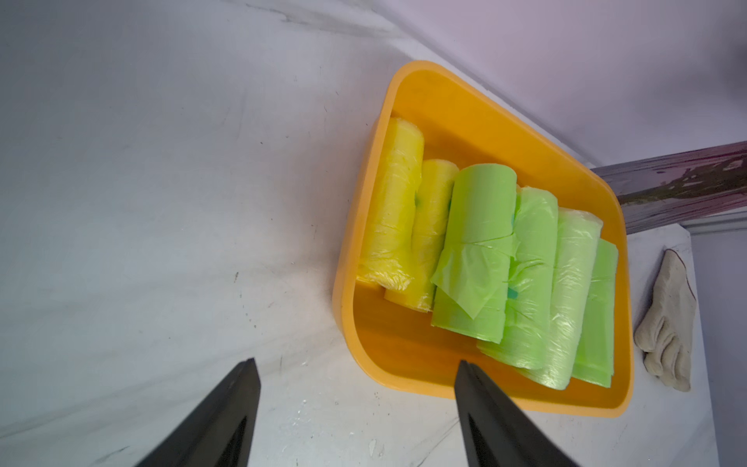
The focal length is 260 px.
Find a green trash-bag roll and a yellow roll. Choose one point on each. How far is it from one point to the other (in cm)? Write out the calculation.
Green trash-bag roll: pixel (595, 354), depth ≈ 23.7 cm
Yellow roll: pixel (385, 265), depth ≈ 19.4 cm
Offset across the image ≈ 21.0 cm
Depth offset = 23.7 - 19.4 = 4.3 cm
Total distance = √(offset across the image² + depth offset²) = √(21.0² + 4.3²) = 21.4 cm
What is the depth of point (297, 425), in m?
0.202
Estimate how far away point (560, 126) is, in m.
0.451
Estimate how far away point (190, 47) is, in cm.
21.3
